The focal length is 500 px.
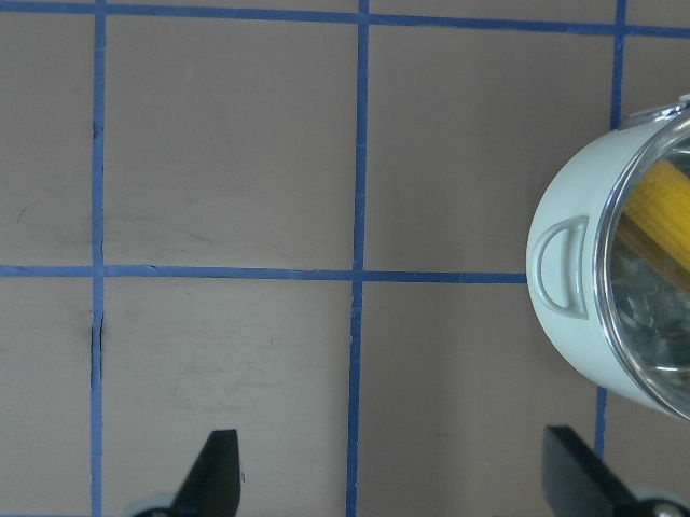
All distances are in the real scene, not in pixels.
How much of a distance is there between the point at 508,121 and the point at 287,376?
0.32m

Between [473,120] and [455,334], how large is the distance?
0.666ft

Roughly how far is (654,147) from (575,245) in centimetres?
8.4

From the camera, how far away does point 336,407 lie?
0.47 metres

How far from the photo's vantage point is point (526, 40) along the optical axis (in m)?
0.47

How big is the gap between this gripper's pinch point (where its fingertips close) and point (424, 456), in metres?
0.35

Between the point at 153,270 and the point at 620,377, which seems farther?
the point at 153,270

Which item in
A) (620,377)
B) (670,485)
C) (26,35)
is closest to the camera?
(620,377)

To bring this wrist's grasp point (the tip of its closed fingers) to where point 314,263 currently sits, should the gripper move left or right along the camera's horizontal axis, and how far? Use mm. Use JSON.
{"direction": "left", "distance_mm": 45}

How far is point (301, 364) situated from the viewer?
47.0 centimetres

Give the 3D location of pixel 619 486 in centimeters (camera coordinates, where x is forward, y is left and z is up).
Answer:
(11.2, -6.1, -5.2)

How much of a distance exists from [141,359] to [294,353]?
142 mm

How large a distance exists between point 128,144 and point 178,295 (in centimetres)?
14.6

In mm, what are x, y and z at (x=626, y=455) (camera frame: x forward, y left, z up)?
(484, -270, -193)

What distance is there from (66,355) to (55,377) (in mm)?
23

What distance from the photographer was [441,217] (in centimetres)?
47.0

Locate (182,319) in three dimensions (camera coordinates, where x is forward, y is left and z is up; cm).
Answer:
(46.4, 15.5, -5.8)

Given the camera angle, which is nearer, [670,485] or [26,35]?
[26,35]

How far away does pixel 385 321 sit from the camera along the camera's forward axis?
47.1cm

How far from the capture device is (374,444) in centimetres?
47.5

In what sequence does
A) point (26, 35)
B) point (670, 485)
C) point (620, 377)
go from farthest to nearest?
point (670, 485), point (26, 35), point (620, 377)

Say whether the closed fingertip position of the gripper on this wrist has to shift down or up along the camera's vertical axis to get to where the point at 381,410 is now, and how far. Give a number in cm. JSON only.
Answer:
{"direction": "down", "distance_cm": 8.7}

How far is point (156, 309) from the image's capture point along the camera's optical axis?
0.46m

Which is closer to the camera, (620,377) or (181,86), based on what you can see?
(620,377)

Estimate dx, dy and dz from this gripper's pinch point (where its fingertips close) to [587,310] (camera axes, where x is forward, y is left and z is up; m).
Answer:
(0.190, -0.155, 0.021)

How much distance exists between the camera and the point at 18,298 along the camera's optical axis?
1.504 ft

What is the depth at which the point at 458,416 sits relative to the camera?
1.564 feet
